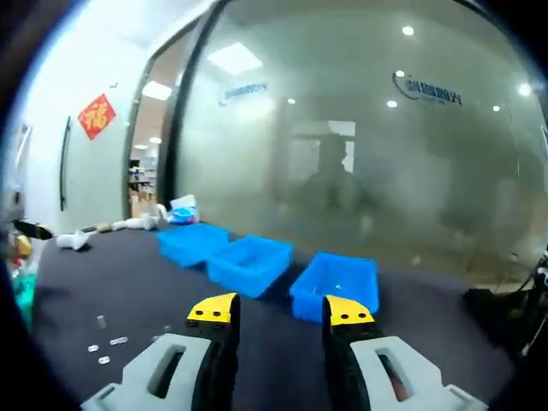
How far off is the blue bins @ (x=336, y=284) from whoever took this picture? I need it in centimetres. Estimated at 33 centimetres.
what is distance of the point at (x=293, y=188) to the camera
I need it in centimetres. It's 53 centimetres away.
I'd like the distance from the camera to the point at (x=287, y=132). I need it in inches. About 20 inches.
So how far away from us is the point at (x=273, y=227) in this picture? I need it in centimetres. It's 58 centimetres away.
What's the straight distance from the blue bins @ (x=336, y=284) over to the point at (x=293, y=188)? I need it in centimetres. approx 30 centimetres
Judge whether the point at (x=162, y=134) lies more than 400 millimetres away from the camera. Yes.
